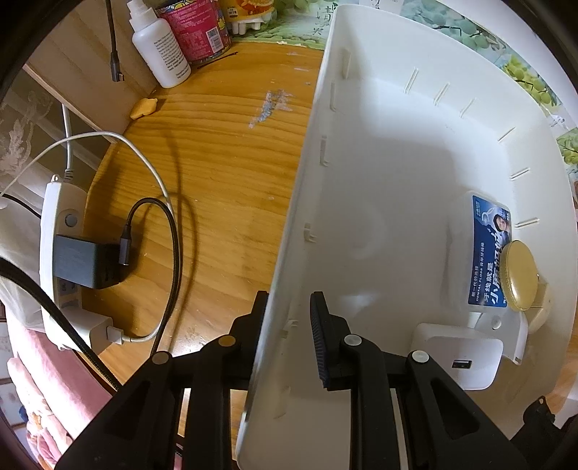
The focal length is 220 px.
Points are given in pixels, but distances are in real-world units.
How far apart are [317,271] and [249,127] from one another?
17.4 centimetres

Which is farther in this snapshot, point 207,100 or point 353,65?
point 207,100

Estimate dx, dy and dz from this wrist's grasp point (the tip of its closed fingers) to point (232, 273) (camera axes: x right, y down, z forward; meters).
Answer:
(-0.052, -0.005, 0.070)

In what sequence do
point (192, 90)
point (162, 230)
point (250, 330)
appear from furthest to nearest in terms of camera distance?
point (192, 90) → point (162, 230) → point (250, 330)

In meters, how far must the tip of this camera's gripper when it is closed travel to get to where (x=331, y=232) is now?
0.066

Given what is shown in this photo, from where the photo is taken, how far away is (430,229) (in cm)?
16.5

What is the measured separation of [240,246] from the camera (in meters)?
0.203

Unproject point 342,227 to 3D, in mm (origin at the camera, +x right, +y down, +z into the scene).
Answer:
(42, -11, 170)

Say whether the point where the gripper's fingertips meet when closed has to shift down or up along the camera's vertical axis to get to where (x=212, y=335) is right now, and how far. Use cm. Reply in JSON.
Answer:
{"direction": "down", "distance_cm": 5.6}

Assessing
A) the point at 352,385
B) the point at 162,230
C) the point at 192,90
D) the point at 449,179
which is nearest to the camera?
the point at 352,385

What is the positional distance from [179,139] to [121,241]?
0.138m

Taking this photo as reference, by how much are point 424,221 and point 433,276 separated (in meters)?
0.048

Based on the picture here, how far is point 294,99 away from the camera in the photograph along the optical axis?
22.7cm

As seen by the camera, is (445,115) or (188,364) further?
(445,115)

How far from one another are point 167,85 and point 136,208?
0.208 m

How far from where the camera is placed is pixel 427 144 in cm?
17.7

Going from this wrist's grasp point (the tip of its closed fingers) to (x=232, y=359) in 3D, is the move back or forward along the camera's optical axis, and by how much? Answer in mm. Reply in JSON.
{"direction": "back", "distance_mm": 56}

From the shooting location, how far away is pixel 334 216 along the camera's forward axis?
0.172 m

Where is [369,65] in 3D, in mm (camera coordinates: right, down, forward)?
(89, -195, 176)

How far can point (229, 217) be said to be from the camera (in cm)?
20.8

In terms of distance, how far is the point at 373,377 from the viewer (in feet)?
0.194

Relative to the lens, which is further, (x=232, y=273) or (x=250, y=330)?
(x=232, y=273)

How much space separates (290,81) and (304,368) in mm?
313

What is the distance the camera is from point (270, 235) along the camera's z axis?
0.667ft

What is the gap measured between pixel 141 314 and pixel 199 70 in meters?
0.352

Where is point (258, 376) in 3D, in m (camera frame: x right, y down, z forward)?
(-0.012, 0.051, 0.072)

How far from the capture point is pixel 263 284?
19.7cm
